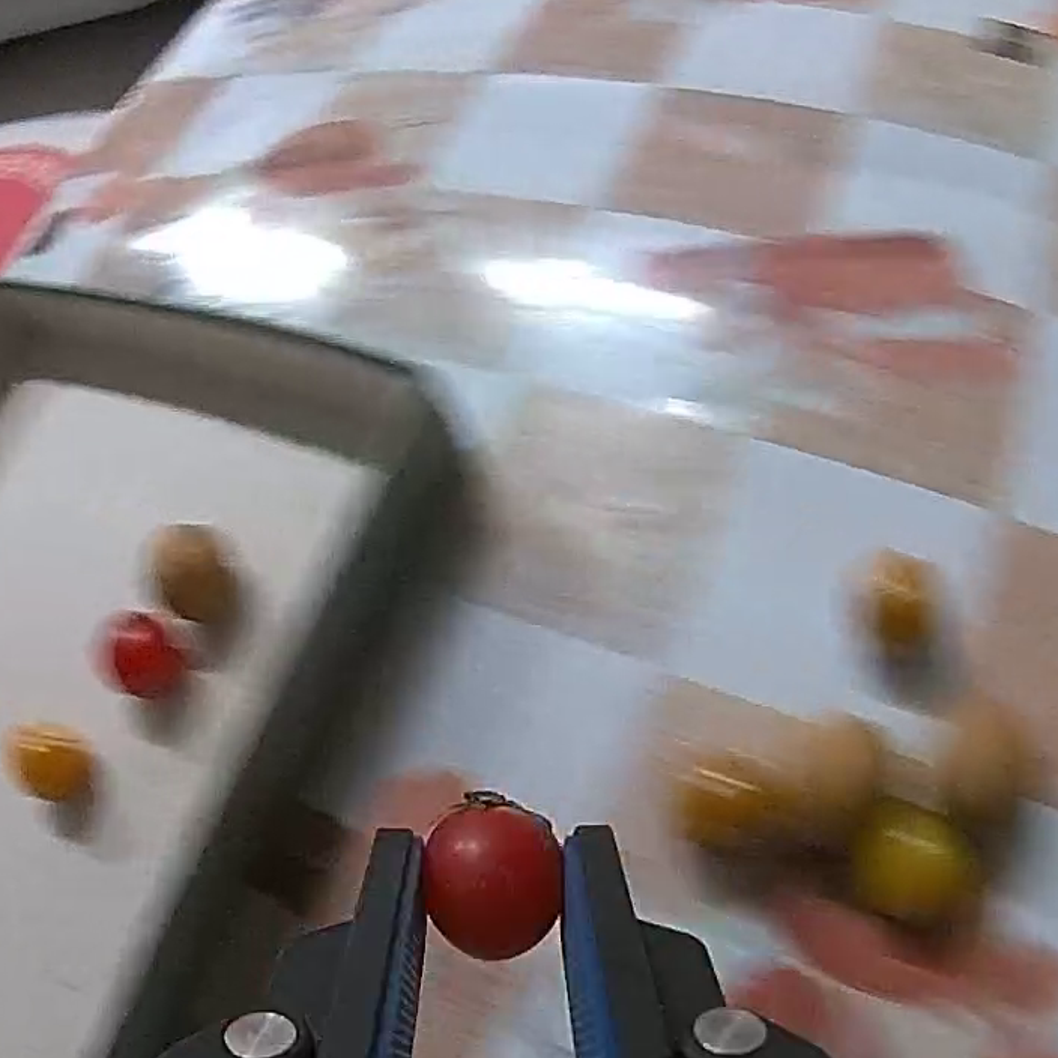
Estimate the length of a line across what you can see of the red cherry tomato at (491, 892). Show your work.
Physical size: about 2.2 cm
Edges: (491, 795), (491, 959)
Size in the image = 959 - 795 = 164 px
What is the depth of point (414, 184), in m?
0.285
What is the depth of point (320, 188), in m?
0.299
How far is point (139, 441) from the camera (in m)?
0.280
